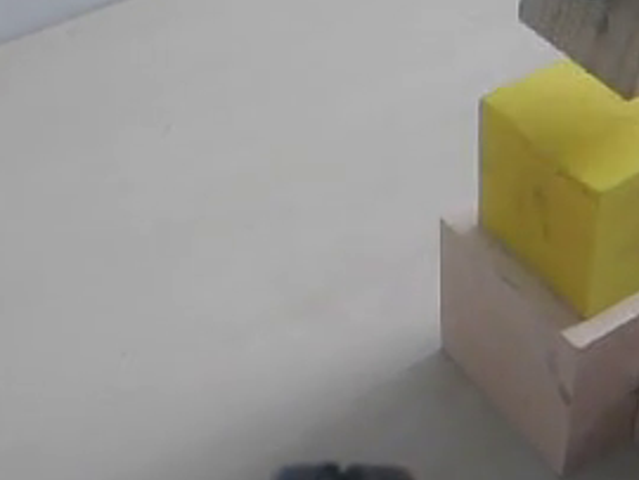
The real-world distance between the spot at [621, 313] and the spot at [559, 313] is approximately 2.0 cm.
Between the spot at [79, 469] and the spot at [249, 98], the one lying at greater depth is the spot at [249, 98].
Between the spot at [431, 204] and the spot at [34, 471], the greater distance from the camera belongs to the spot at [431, 204].
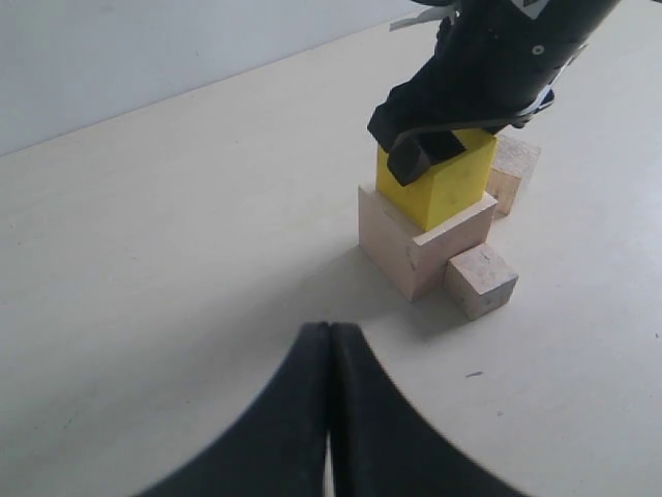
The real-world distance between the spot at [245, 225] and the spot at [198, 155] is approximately 12.2 cm.
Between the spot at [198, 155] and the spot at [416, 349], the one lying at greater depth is the spot at [198, 155].
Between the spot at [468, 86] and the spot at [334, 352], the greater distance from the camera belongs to the spot at [468, 86].
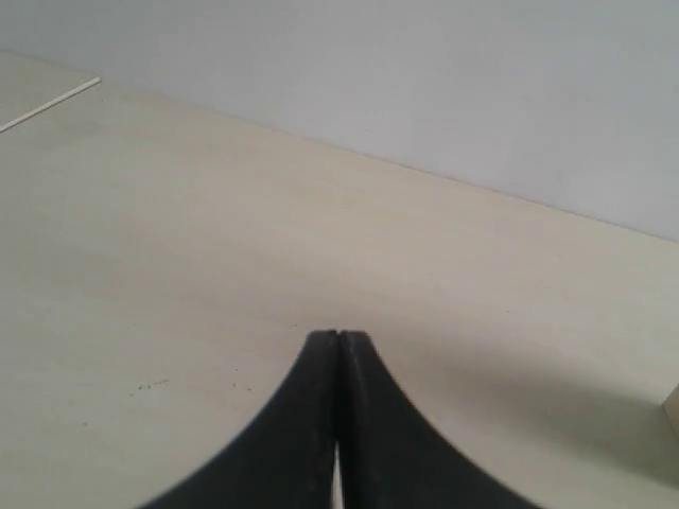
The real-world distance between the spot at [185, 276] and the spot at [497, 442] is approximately 22.8 cm.
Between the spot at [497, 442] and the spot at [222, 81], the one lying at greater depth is the spot at [222, 81].
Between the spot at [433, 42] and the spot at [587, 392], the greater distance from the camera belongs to the spot at [433, 42].
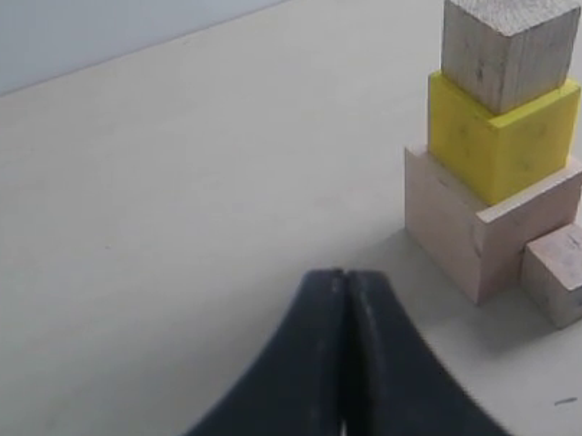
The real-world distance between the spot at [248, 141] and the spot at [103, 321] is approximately 16.9 cm.
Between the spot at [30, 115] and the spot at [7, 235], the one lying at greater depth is the spot at [30, 115].
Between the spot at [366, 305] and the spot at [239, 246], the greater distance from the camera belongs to the spot at [239, 246].
